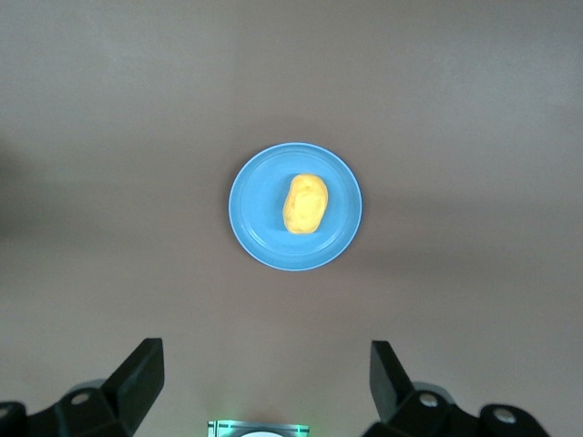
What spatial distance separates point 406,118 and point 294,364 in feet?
1.490

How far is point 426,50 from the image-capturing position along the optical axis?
48.3 centimetres

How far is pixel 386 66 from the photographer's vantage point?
0.489 metres

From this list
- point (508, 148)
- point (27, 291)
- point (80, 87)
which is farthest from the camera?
point (27, 291)

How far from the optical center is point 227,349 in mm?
619

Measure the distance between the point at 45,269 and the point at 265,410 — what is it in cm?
45.8

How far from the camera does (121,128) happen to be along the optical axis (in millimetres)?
508

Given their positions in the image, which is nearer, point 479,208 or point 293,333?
point 479,208

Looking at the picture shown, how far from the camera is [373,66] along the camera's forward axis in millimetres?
488

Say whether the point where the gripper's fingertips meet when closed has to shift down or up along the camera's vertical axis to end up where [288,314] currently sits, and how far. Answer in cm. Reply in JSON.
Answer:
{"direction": "down", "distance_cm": 10.1}

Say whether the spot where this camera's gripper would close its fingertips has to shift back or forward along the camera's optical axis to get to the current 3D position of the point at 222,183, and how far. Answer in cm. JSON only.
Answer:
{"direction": "forward", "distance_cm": 36.9}

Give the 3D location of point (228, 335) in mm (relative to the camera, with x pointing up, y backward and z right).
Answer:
(-201, -611, -114)

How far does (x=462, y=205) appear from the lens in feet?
1.798

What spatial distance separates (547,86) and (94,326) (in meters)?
0.806

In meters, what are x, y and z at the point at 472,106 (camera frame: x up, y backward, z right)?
(0.165, -0.506, 0.258)

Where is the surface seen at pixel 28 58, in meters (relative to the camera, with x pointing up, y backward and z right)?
(0.221, -0.479, -0.364)

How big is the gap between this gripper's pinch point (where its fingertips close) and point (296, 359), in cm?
50.1

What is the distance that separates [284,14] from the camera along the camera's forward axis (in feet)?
1.533

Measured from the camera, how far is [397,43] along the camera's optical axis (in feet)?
1.575

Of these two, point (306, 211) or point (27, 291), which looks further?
point (27, 291)

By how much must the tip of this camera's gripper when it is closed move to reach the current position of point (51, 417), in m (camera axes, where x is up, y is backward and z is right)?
(0.003, 0.064, -0.059)

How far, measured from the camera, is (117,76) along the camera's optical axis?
0.487 meters

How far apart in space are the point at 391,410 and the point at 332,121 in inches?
17.45

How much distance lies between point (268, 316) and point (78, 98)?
439 millimetres

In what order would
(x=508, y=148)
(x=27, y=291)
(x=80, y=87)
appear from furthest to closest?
(x=27, y=291) > (x=508, y=148) > (x=80, y=87)

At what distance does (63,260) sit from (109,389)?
551 mm

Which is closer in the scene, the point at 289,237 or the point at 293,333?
the point at 289,237
